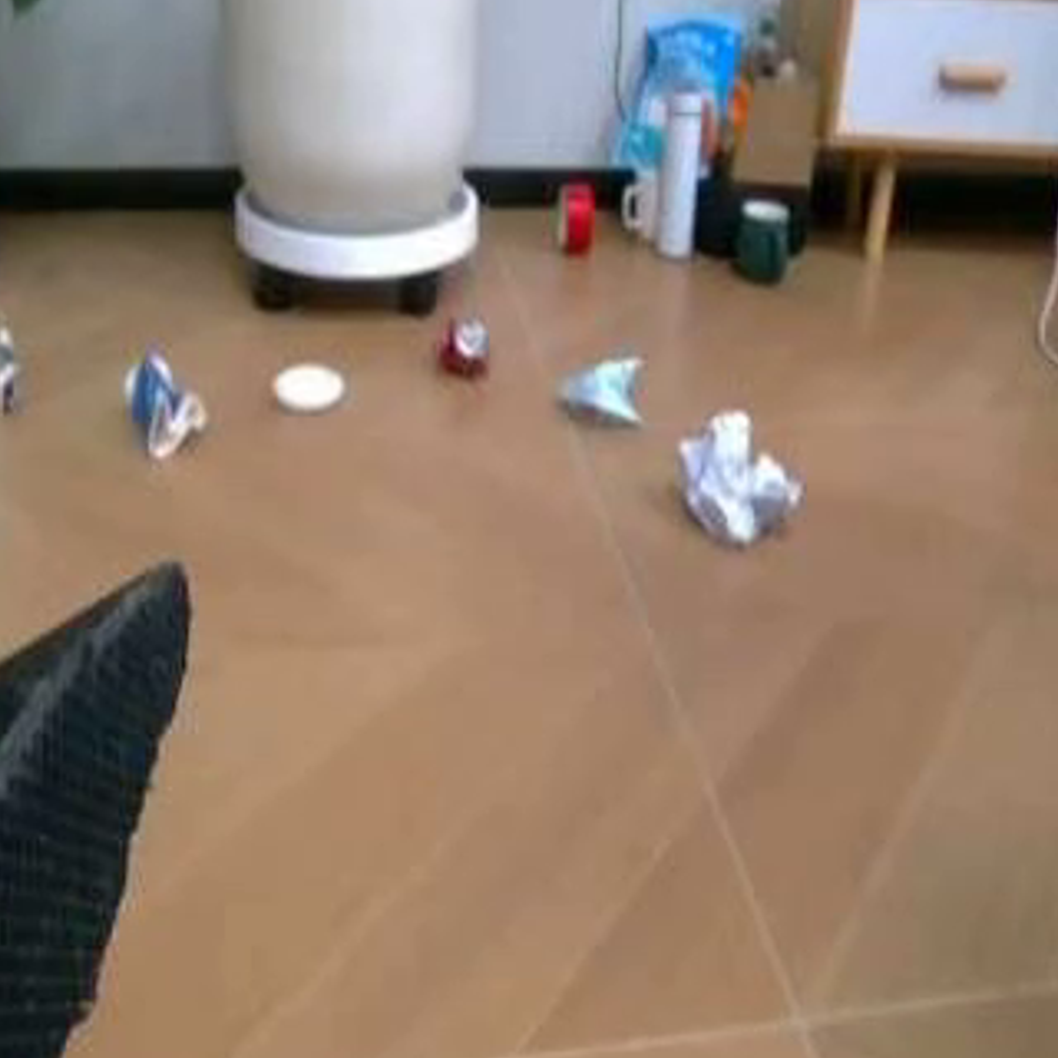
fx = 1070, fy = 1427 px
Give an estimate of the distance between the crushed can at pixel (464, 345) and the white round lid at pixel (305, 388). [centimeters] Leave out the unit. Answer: 21.7
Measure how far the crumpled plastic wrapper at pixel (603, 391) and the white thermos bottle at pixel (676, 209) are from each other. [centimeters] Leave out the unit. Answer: 59.1
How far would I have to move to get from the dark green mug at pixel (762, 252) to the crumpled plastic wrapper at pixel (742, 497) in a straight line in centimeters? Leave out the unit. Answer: 70.9
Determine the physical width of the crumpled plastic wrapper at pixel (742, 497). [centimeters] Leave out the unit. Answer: 10.5
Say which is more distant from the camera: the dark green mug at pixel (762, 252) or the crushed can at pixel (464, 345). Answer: dark green mug
